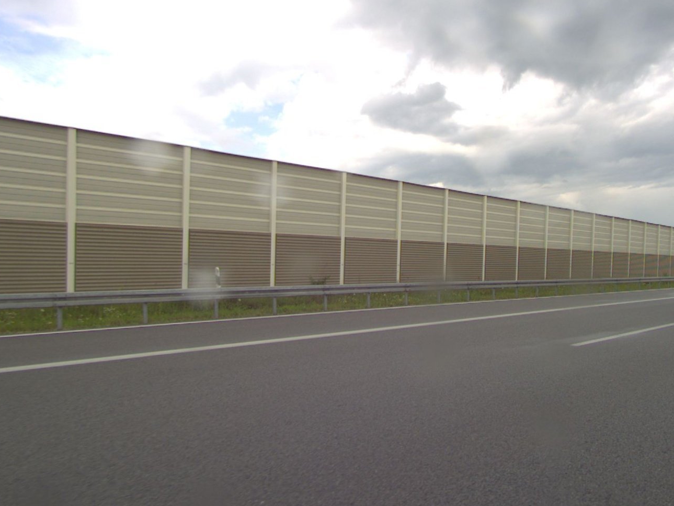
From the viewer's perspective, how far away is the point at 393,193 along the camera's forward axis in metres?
27.2

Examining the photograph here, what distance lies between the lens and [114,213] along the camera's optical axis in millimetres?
17992

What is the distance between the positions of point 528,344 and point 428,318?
4348mm

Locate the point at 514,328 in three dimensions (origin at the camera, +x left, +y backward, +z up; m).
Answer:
(-4.06, -11.93, -1.66)

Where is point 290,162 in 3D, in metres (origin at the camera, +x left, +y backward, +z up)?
(2.05, -22.82, 3.81)

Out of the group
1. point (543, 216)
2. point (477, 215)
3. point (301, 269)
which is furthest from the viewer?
point (543, 216)

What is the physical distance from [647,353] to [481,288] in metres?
15.0

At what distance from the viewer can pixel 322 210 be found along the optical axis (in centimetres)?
2410

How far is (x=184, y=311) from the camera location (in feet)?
55.2

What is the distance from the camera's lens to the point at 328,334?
1060cm

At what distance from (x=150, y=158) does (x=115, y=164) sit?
1268mm

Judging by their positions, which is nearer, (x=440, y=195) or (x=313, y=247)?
(x=313, y=247)

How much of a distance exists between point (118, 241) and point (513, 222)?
25925mm

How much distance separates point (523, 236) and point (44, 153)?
29.5 metres

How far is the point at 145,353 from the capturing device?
8330 millimetres

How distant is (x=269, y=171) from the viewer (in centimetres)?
2214

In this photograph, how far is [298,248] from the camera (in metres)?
23.0

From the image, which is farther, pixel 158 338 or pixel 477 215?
pixel 477 215

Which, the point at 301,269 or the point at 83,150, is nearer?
the point at 83,150

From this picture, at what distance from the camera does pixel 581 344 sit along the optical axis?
9666 mm

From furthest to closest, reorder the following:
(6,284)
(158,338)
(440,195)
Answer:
(440,195) → (6,284) → (158,338)

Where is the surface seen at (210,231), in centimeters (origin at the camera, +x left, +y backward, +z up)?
(493, -2020, 82)

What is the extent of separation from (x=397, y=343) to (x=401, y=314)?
17.6 feet
